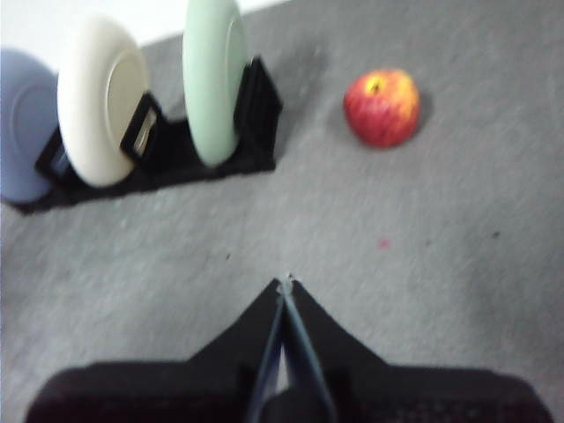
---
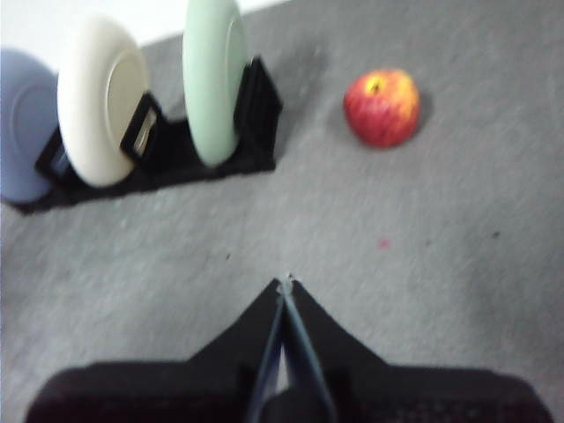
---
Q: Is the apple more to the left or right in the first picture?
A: Right
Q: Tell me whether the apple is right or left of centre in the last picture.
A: Right
